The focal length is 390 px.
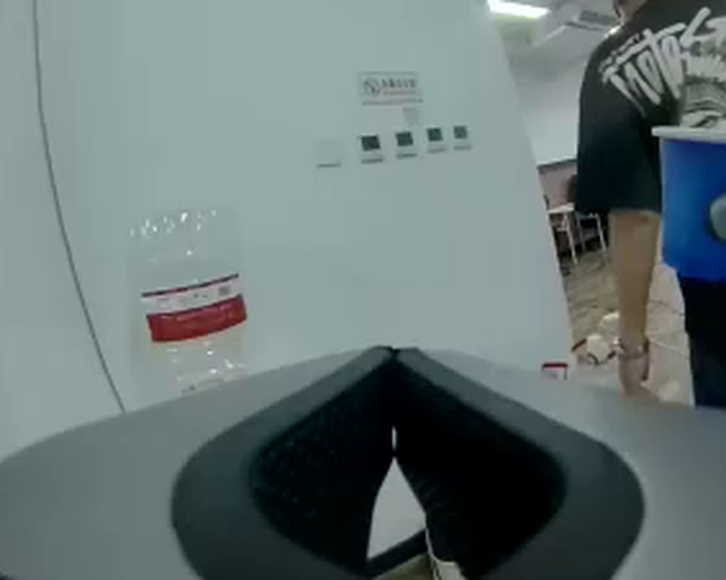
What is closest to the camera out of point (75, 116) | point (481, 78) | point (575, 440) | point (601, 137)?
point (575, 440)

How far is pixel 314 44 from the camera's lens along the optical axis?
1082 millimetres

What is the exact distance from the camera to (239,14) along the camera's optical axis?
967mm

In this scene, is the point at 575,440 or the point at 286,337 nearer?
the point at 575,440

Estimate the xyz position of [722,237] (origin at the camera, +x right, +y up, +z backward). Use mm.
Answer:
(173, 12, -148)

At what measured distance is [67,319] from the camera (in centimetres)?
88.7

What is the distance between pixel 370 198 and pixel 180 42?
76.7cm

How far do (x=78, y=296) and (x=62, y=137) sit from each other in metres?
0.416

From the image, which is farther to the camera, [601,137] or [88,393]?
[88,393]

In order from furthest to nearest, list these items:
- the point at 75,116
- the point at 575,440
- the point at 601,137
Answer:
1. the point at 75,116
2. the point at 601,137
3. the point at 575,440

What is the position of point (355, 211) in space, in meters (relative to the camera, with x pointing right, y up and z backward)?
(-0.025, 0.242, -1.201)

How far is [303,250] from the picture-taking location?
3.750 feet

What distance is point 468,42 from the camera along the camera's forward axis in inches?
53.31

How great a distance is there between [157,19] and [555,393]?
129.0 cm

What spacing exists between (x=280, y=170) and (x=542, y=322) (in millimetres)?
1229

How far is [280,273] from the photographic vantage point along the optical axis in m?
1.121

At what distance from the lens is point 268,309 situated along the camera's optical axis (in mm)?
1114

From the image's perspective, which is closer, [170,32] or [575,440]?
[575,440]

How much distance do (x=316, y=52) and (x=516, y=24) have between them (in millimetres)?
3759

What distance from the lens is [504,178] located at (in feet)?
4.808

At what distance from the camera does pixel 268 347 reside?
1.125 m

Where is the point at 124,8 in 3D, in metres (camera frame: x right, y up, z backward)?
(-0.725, 0.762, -0.822)

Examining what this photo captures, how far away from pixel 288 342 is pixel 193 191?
1.653ft
